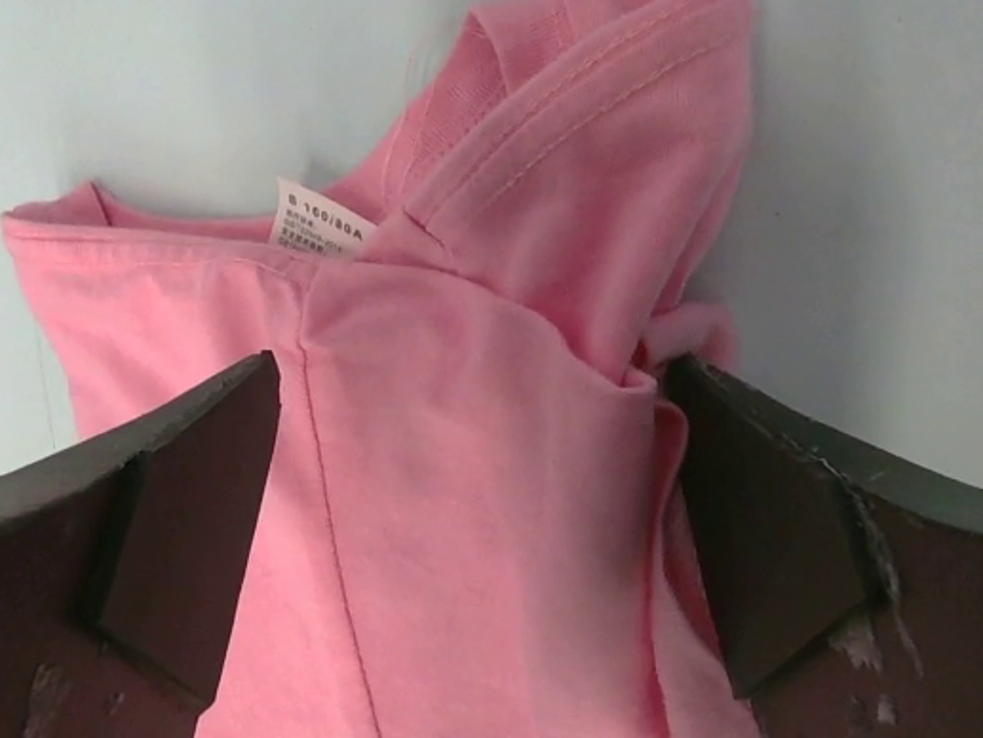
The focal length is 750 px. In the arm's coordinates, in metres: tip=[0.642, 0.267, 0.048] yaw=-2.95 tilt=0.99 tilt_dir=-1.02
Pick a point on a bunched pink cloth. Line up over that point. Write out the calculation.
Bunched pink cloth: pixel (491, 472)
Spot straight below the gripper: (472, 370)
Gap right in the picture ≈ 0.005 m
Gap up in the picture ≈ -0.019 m
Picture right, in the arm's axes = (cos(yaw), sin(yaw)) = (cos(-2.95), sin(-2.95)) = (-0.982, -0.190)
Picture up, in the arm's axes = (-sin(yaw), cos(yaw)) = (0.190, -0.982)
Move = gap right × picture right + gap up × picture up = 0.005 × (-0.982, -0.190) + (-0.019) × (0.190, -0.982) = (-0.009, 0.018) m
Target = tip + move = (0.642, 0.267) + (-0.009, 0.018) = (0.633, 0.285) m
Length of the move = √((-0.009)² + 0.018²) = 0.02012 m
Lined up before the move (within 0.02 m)? 0.02012 ≥ 0.02, so no
